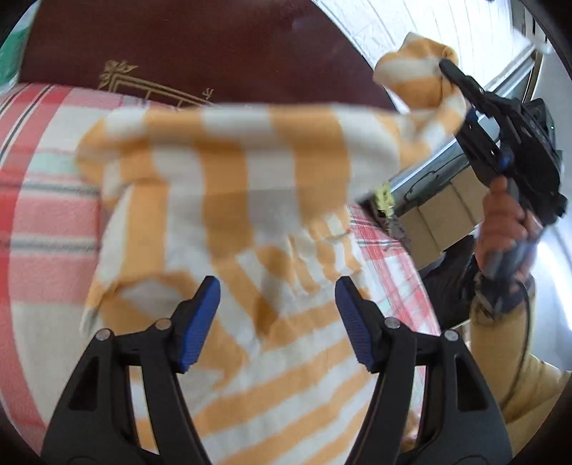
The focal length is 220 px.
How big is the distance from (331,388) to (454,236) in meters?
1.315

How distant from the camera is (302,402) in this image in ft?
0.468

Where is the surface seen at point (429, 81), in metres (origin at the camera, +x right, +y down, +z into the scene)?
(0.117, -0.113, 0.111)

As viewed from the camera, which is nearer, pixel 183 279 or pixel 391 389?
pixel 391 389

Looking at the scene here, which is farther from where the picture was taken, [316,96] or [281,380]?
[316,96]

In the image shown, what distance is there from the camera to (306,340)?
0.186m

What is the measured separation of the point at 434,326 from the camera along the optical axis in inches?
15.66

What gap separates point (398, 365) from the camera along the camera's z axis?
0.056 m

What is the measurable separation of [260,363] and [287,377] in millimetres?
29

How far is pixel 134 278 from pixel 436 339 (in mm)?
164

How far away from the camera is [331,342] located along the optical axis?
0.203m

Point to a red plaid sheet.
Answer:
(43, 214)

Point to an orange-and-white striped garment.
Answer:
(229, 200)

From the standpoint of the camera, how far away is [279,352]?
162 millimetres

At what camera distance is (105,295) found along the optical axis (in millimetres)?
99

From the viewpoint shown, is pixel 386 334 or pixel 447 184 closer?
pixel 386 334

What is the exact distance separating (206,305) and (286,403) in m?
0.118

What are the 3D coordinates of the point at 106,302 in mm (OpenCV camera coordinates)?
(-105, 46, 98)

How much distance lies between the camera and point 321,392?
15.9 cm
